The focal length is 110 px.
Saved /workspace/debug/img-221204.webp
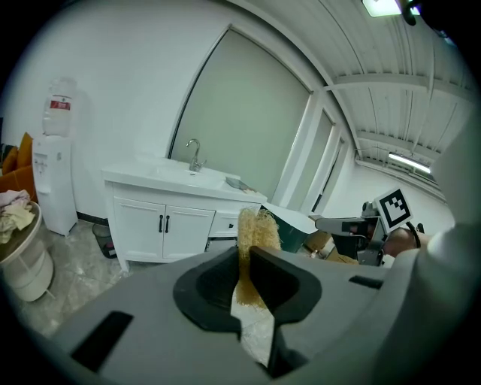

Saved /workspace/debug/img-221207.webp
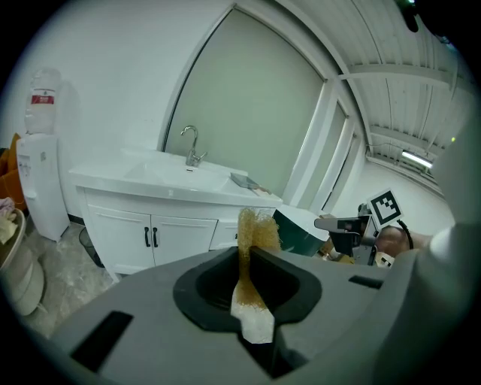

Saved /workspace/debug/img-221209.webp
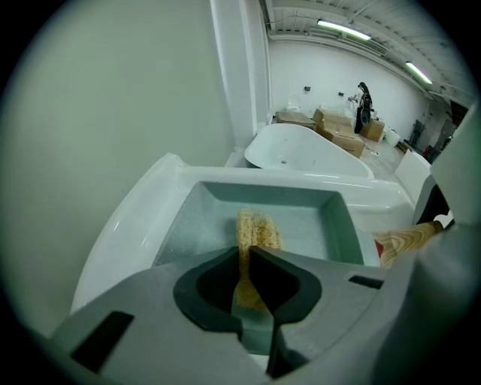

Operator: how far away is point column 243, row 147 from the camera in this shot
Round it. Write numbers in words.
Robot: one hundred six centimetres
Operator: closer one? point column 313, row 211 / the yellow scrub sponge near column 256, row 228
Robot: the yellow scrub sponge near column 256, row 228
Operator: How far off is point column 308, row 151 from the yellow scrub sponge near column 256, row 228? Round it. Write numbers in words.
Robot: one hundred twenty-nine centimetres
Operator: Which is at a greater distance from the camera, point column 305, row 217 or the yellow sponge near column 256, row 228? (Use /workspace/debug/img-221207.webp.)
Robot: point column 305, row 217
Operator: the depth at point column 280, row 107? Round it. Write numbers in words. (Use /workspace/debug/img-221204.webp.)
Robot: one hundred thirty-five centimetres
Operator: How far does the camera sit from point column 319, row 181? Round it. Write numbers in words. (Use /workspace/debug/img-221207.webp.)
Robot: two hundred centimetres
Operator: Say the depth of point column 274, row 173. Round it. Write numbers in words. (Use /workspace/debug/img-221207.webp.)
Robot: one hundred forty-four centimetres
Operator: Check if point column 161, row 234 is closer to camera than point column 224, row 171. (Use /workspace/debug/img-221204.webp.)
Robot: yes
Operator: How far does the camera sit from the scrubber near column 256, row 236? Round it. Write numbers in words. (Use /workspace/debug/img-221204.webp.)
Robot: twelve centimetres
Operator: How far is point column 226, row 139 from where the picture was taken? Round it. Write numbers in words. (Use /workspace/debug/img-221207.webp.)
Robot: one hundred centimetres
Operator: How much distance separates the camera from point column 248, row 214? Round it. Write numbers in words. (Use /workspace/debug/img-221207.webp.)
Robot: twelve centimetres
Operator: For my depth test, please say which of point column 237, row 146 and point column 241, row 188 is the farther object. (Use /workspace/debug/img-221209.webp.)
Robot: point column 237, row 146
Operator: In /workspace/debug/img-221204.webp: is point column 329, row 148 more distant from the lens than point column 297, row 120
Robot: yes
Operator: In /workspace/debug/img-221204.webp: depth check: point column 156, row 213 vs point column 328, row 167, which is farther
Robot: point column 328, row 167
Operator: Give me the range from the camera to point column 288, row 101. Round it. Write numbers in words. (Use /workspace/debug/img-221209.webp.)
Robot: two hundred seventy-six centimetres
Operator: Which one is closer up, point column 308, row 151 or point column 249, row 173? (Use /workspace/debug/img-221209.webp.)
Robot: point column 249, row 173
